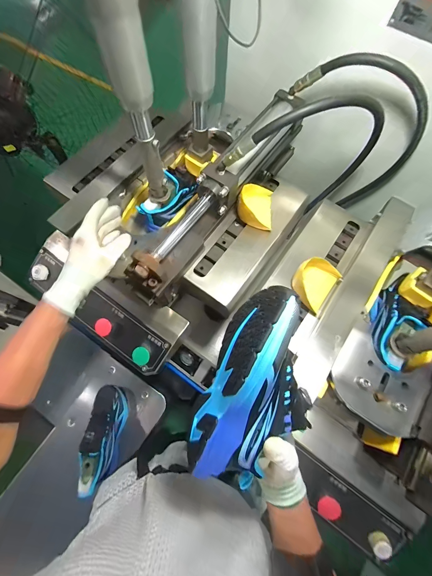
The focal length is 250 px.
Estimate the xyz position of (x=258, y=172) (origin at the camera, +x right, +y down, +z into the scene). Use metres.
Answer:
(0.097, -0.266, 0.584)

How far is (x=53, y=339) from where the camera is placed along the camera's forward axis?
0.380 m

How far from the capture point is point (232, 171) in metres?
0.501

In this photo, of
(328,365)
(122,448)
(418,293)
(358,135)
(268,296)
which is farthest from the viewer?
(122,448)

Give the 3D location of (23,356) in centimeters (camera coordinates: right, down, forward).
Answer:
(-26.8, 9.6, 35.3)

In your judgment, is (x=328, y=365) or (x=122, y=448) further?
(x=122, y=448)

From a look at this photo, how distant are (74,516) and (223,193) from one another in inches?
35.12

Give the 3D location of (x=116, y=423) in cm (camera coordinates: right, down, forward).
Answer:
(-27.9, 37.9, 71.3)

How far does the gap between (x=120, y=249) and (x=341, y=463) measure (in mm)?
586

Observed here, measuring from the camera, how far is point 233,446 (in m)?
0.277

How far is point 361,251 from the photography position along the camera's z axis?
53.1 centimetres

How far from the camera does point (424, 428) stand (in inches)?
16.31

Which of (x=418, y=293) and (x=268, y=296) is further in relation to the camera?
(x=418, y=293)

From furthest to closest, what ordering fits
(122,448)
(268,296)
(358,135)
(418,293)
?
(122,448) → (358,135) → (418,293) → (268,296)

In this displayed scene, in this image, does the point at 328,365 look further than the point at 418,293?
No

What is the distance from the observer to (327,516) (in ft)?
1.597

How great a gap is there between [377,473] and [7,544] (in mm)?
900

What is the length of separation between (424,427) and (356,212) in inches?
22.77

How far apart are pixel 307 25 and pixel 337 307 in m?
0.600

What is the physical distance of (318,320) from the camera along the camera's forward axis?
49.5 cm

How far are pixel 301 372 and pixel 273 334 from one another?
0.258 metres

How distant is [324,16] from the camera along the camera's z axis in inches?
20.64

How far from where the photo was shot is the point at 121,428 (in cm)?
73.0
